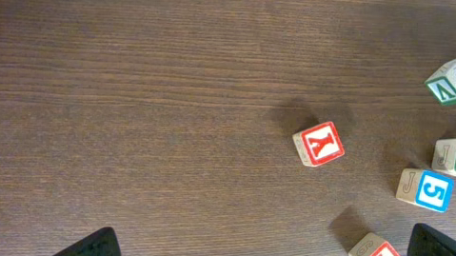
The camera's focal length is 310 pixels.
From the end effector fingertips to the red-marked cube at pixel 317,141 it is 165 millimeters.
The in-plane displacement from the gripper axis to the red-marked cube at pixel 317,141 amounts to 41 millimeters right and 44 millimeters down.
